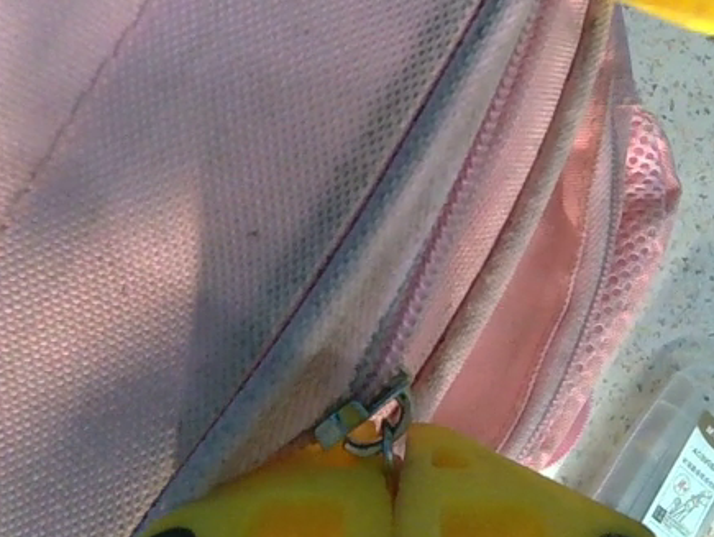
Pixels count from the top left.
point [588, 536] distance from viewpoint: 6 cm.
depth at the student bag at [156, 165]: 8 cm.
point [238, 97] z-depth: 8 cm.
